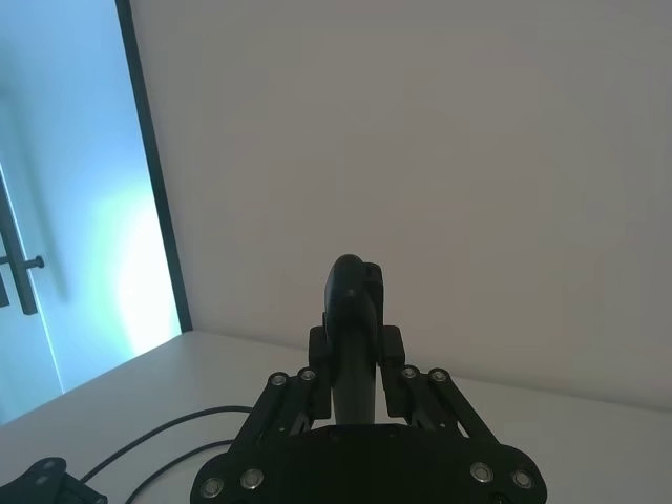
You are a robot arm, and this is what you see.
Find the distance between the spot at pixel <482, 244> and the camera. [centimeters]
About 56.7 centimeters
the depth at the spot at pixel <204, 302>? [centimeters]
About 84.9 centimeters
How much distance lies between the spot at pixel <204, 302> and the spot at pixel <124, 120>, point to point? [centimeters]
About 42.2 centimeters
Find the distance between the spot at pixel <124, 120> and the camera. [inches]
About 34.0 inches
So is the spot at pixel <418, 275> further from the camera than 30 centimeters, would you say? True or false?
True
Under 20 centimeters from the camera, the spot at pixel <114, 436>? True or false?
False
